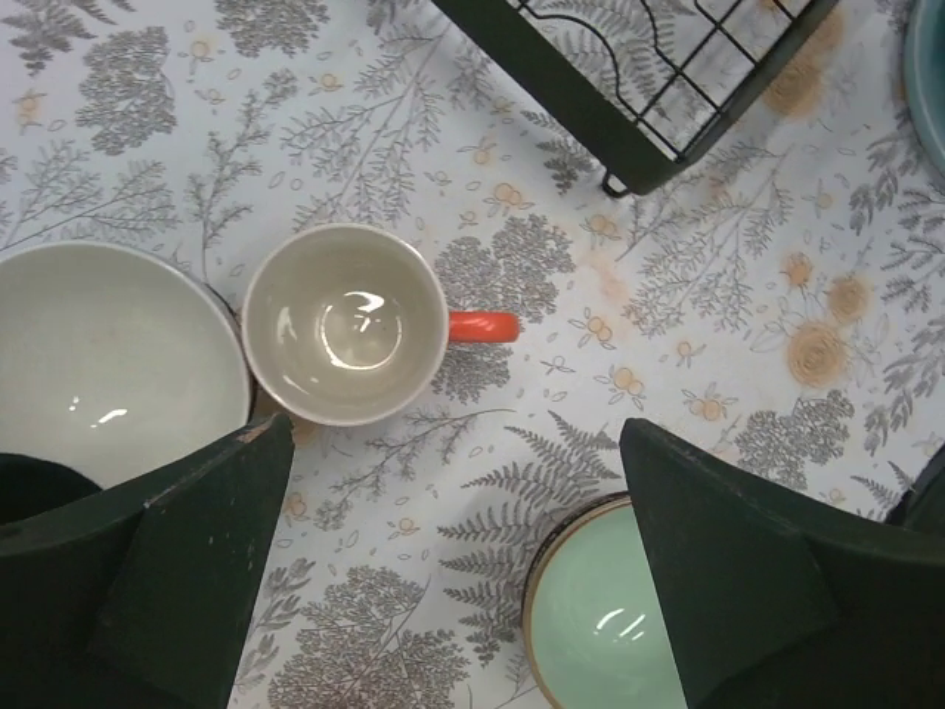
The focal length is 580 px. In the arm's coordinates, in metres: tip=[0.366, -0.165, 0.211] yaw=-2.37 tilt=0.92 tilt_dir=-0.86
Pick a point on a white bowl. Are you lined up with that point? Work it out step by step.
White bowl: at (123, 368)
Going straight down, the gripper lands at: (432, 402)
Gap right in the picture ≈ -0.147 m
Gap up in the picture ≈ 0.018 m
Picture right, in the arm's axes = (cos(yaw), sin(yaw)) = (cos(-2.37), sin(-2.37)) = (-0.717, -0.697)
Picture up, in the arm's axes = (-sin(yaw), cos(yaw)) = (0.697, -0.717)
Move = gap right · picture right + gap up · picture up = -0.147 · (-0.717, -0.697) + 0.018 · (0.697, -0.717) = (0.118, 0.090) m
Goal = tip + move = (0.366, -0.165) + (0.118, 0.090) = (0.484, -0.075) m
Distance to move = √(0.118² + 0.090²) = 0.148 m
Lined up (within 0.02 m)? 0.148 ≥ 0.02, so no
